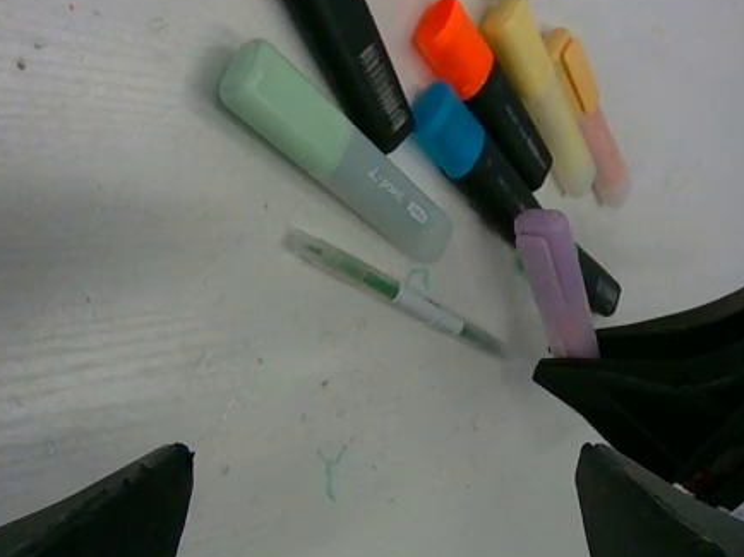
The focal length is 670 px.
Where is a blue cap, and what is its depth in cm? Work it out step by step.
Pixel: (450, 134)
Edge pixels: (420, 96), (474, 167)
Size in the image = √((474 - 420)² + (167 - 96)²) = 89 px
True size ≈ 3.7 cm
Distance = focal length × true size / size in the image = 670 × 3.7 / 89 = 27.9 cm
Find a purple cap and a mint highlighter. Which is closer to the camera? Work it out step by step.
Purple cap: at (546, 244), depth ≈ 27.7 cm
Mint highlighter: at (264, 89), depth ≈ 20.1 cm
Comparison: 20.1 < 27.7
Closer: mint highlighter
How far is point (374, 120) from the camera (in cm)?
24.4
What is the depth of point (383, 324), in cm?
28.3
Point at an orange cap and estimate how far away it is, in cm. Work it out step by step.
Pixel: (450, 40)
Edge pixels: (427, 9), (482, 86)
Size in the image = √((482 - 427)² + (86 - 9)²) = 95 px
True size ≈ 3.7 cm
Distance = focal length × true size / size in the image = 670 × 3.7 / 95 = 26.1 cm
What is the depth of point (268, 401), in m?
0.245
